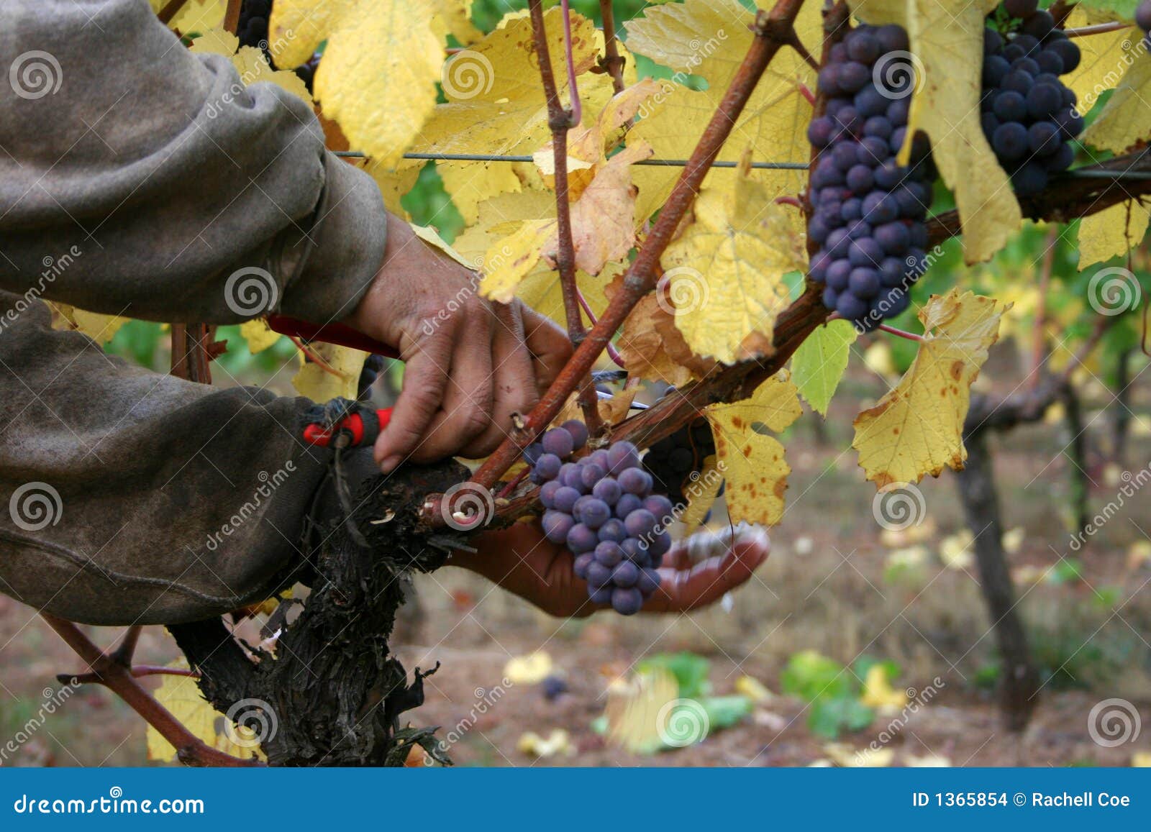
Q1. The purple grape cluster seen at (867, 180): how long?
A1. 6in

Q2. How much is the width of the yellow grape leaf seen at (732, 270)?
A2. 3in

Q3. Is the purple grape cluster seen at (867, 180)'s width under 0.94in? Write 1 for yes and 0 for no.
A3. 0

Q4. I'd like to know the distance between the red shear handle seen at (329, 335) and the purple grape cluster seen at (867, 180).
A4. 13in

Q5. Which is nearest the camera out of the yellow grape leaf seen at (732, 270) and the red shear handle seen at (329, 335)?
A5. The yellow grape leaf

